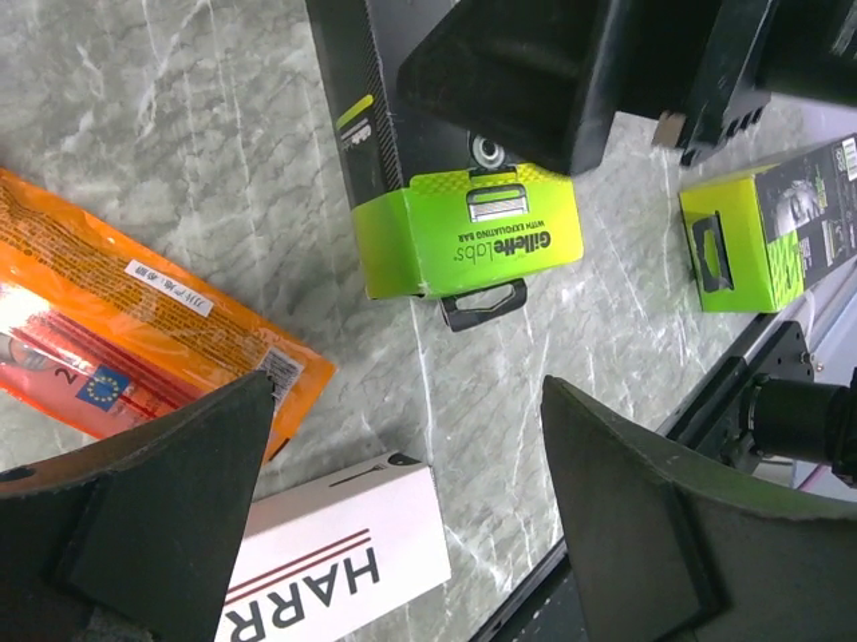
Someone says the black-and-lime pack at (x=769, y=228) is farther from the camera than the orange pack at (x=114, y=337). Are they right?
Answer:
Yes
If you read the image row by row starting at the bottom edge, which of the orange pack at (x=114, y=337) or the black-and-lime pack at (x=769, y=228) comes up first?
Answer:
The orange pack
If the orange pack at (x=114, y=337) slides left in the image, does the sideways gap between it and the black-and-lime pack at (x=769, y=228) get smaller?
Answer:
No
When the black-and-lime pack at (x=769, y=228) is pulled away from the orange pack at (x=114, y=337), which side of the black-and-lime pack at (x=769, y=228) goes last, right or left?
Answer:
Left
